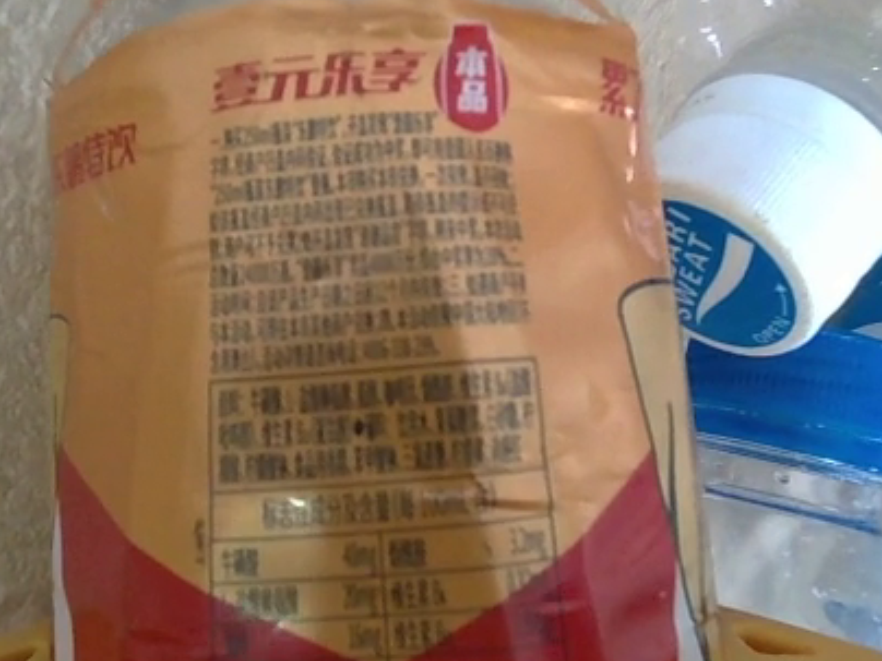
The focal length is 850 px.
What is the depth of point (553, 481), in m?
0.056
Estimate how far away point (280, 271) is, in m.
0.058
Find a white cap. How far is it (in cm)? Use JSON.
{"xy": [787, 210], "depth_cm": 9.2}
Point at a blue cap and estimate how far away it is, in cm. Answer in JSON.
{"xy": [808, 395], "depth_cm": 11.1}
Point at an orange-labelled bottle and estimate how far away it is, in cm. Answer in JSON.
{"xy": [361, 363], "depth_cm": 5.6}
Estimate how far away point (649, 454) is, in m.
0.060
